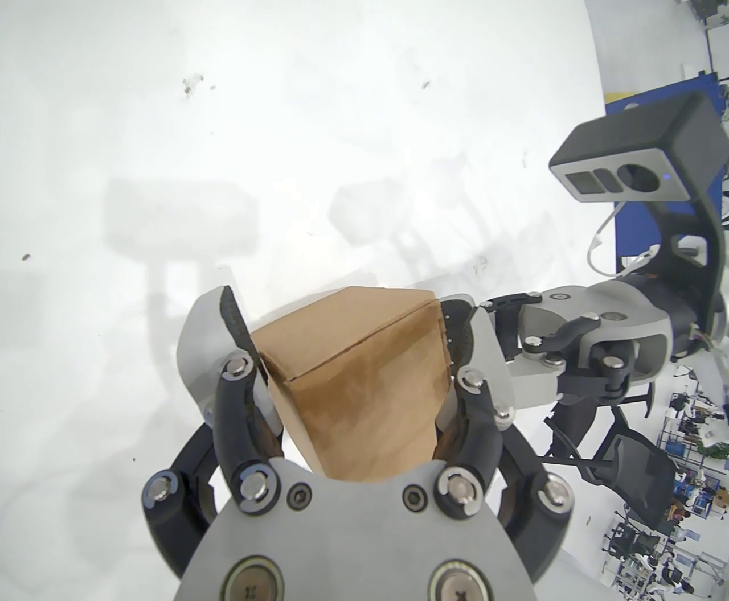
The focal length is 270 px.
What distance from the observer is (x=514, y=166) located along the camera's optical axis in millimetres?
288

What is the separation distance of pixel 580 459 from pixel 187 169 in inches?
62.99

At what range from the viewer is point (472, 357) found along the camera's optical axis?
9.6 cm

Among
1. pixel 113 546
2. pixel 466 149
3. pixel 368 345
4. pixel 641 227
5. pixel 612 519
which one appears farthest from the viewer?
pixel 612 519

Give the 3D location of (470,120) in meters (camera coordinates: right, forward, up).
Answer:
(0.107, 0.245, 0.174)

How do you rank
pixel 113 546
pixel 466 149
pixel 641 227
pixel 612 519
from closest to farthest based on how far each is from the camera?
pixel 113 546 → pixel 466 149 → pixel 641 227 → pixel 612 519

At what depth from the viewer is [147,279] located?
133 millimetres

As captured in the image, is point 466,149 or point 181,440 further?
point 466,149

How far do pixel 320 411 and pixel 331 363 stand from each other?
19 mm

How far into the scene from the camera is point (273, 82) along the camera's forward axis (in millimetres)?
154

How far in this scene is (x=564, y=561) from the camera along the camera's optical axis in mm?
332

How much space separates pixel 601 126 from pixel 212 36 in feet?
0.669

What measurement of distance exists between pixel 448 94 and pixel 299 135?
0.151m

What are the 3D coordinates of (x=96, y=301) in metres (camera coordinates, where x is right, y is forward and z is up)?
(-0.122, 0.122, 0.003)

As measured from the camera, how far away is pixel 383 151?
200mm

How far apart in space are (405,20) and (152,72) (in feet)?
0.623

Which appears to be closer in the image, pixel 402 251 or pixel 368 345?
pixel 368 345

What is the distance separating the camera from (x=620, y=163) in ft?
0.352

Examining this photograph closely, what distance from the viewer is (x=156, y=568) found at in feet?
0.474

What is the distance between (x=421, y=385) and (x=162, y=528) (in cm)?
10.4

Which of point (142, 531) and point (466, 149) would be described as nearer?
point (142, 531)

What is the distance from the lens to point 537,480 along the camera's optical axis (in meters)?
0.070

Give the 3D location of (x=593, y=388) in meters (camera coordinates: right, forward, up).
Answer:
(0.111, 0.121, -0.038)
